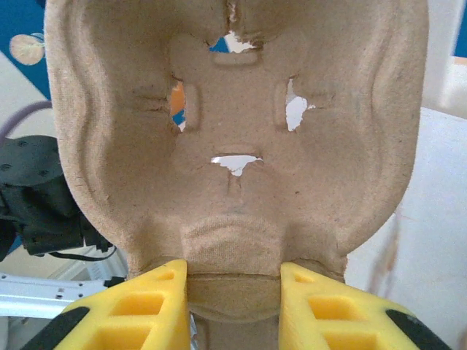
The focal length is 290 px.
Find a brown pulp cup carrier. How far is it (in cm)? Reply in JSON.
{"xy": [233, 123], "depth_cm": 11.9}
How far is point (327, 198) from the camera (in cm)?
9.9
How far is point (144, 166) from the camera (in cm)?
10.3
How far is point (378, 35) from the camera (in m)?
0.077
